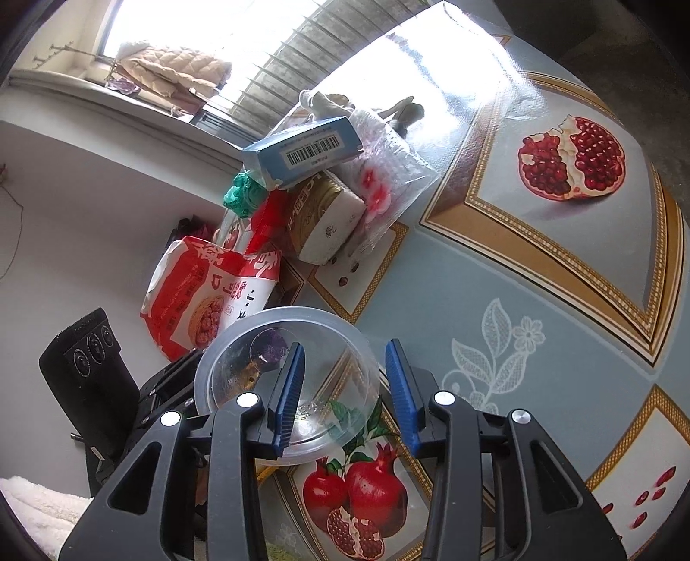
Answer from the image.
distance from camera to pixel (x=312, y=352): 15.8 cm
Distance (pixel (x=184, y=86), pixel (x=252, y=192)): 181.8 cm
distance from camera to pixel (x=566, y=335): 6.9 cm
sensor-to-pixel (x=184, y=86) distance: 116.5 cm
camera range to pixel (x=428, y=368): 11.0 cm
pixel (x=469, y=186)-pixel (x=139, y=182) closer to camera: pixel (x=469, y=186)
